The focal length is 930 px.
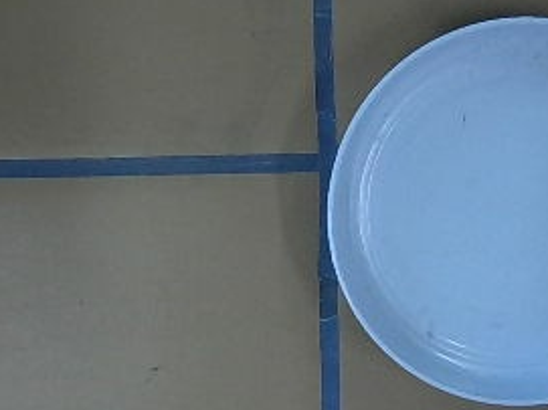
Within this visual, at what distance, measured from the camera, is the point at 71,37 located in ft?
1.616

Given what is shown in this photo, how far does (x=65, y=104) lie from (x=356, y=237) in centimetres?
16.9

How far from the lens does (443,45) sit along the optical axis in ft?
1.532

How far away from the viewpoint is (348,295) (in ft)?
1.591

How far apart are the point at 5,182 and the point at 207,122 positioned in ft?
0.365

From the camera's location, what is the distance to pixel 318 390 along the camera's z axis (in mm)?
515

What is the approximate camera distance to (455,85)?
48.2 centimetres

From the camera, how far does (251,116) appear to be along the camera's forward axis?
1.626ft

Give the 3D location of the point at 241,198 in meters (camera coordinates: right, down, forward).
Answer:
(-0.017, -0.003, 0.502)

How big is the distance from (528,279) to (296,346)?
0.428 ft

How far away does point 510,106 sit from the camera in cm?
48.7

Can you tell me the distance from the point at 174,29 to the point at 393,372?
0.718 feet

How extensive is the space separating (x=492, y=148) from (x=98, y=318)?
0.230m

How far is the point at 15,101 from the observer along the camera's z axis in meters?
0.498

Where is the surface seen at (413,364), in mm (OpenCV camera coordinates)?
(73, 83, 492)

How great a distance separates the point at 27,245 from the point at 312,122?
165mm

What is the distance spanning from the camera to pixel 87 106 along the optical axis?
1.631ft

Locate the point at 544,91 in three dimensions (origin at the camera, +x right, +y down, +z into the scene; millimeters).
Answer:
(143, -60, 485)
